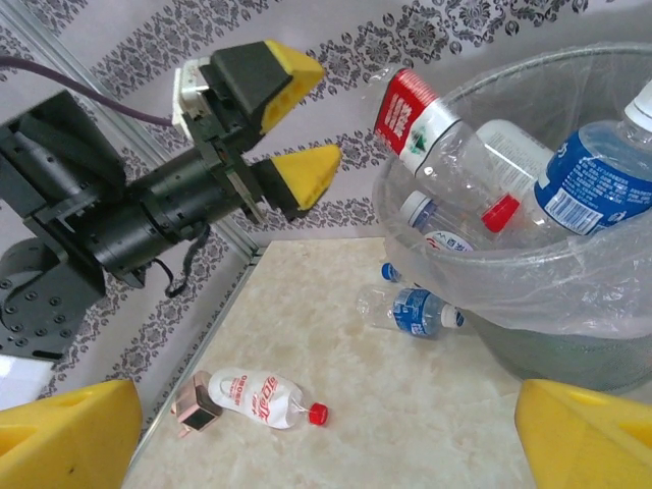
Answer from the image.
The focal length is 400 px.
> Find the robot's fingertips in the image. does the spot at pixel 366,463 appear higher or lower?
Lower
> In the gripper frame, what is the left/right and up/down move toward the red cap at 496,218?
Right: 0.14 m, down: 0.05 m
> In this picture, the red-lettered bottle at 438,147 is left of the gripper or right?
Right
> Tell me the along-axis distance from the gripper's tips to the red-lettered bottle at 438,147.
0.27 m
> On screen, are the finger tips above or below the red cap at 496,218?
Below
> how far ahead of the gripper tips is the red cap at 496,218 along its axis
0.24 m
